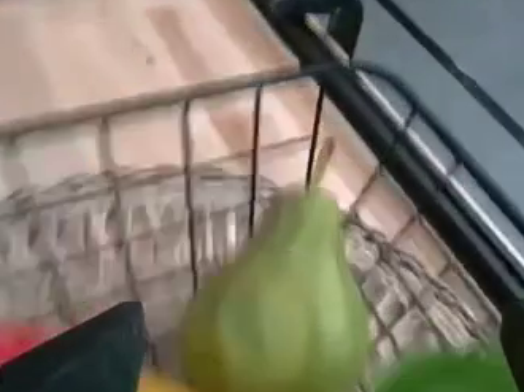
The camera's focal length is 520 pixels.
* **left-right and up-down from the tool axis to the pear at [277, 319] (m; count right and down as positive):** [-0.01, 0.04]
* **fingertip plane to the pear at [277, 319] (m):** 0.06
